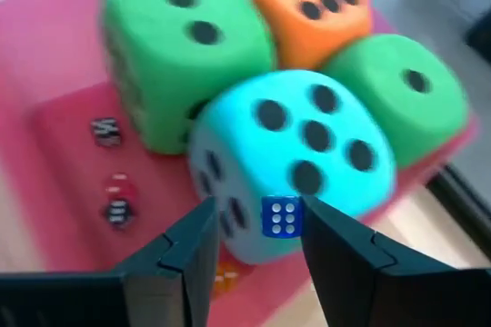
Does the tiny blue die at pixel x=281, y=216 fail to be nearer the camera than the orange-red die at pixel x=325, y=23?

no

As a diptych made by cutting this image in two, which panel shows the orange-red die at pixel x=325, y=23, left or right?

right

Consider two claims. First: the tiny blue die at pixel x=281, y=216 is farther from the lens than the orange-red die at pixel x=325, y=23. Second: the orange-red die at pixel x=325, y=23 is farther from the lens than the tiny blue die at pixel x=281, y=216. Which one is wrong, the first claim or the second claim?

the first claim

